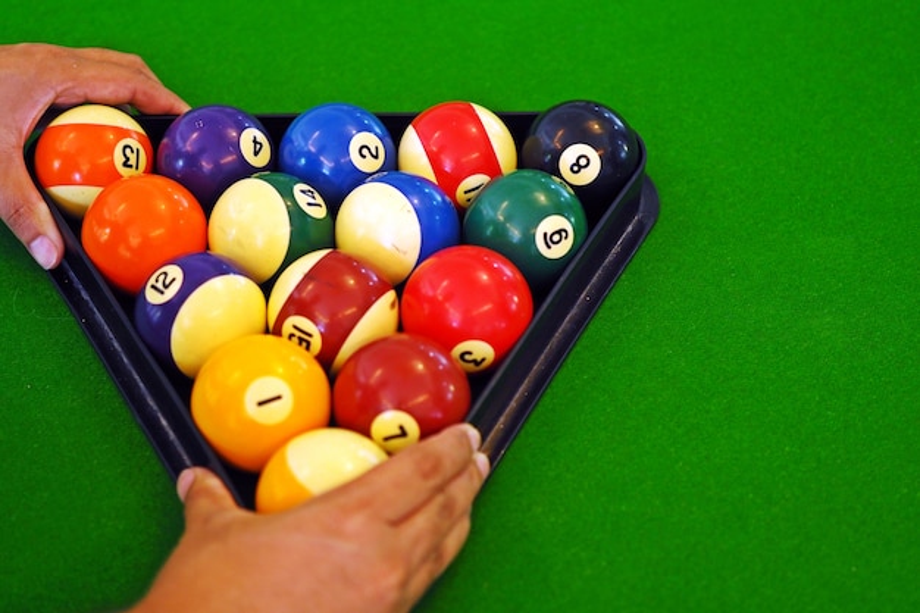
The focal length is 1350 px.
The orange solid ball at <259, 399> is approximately 57 mm in width.
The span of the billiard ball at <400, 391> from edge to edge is 56 mm.
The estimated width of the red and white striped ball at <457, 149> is 59 mm.
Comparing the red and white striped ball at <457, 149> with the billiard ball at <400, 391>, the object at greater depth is the red and white striped ball.
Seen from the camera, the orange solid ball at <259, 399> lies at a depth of 551 mm.
